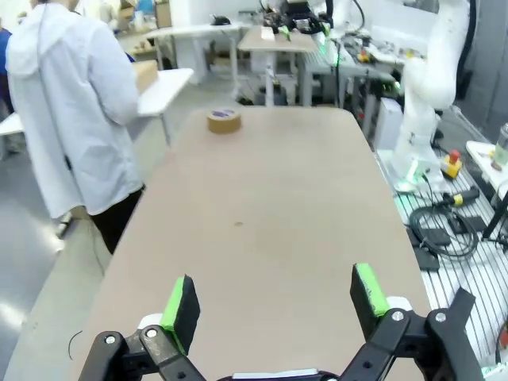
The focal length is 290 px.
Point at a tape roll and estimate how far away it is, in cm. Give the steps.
Location: (223, 121)
Edges: (208, 121), (240, 121)
Apparent size = 240 - 208 = 32 px
Actual size ~ 9.9 cm
Depth = focal length * actual size / apparent size = 290 * 9.9 / 32 = 89.7 cm
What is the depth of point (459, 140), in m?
2.515
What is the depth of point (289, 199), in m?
0.637
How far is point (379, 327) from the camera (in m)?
0.089
